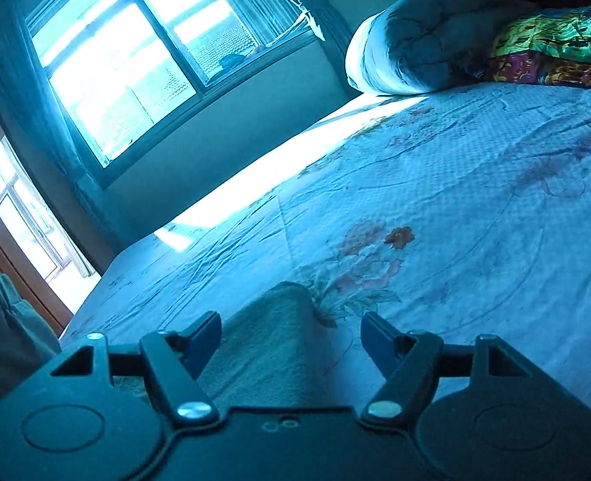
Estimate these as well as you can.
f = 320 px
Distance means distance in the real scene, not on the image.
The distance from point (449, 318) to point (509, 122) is 13 in.
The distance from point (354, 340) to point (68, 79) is 91 in.
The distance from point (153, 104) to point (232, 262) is 66 in.
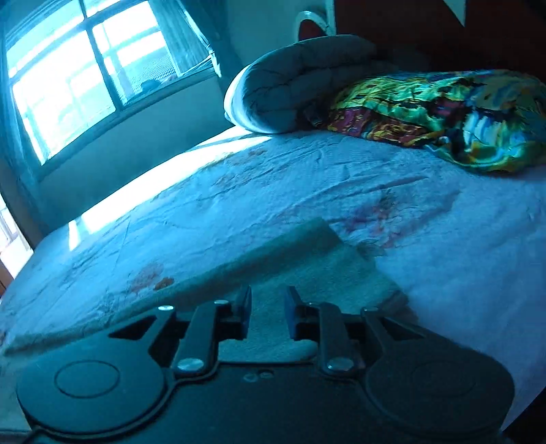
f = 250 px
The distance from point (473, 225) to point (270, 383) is 9 in.
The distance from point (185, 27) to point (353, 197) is 91 in.
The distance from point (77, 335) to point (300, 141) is 22 in.
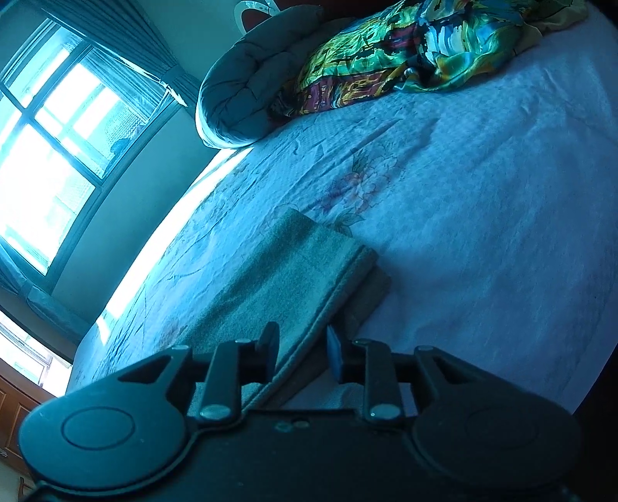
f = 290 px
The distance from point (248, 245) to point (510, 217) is 10 in.
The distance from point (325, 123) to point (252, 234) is 9 in.
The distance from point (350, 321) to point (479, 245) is 3 in.
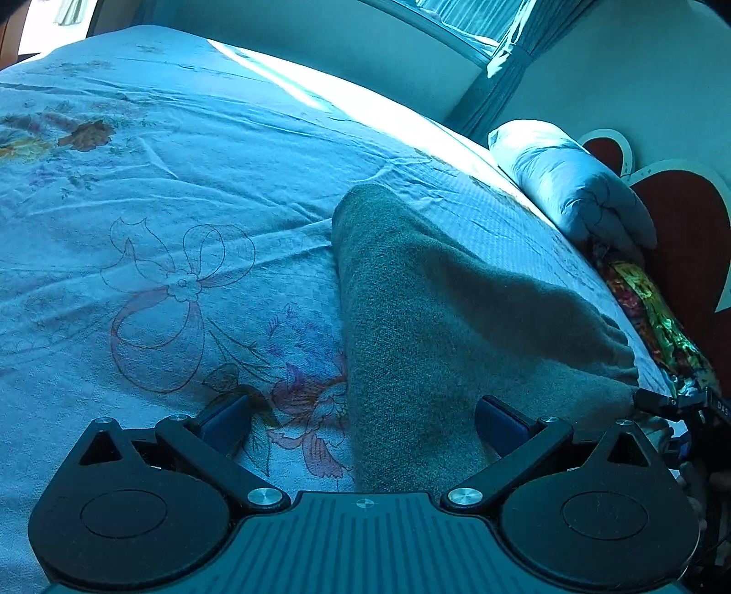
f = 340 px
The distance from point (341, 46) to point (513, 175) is 38 in.
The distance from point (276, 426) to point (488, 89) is 72 in.
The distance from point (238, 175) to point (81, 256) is 6 in.
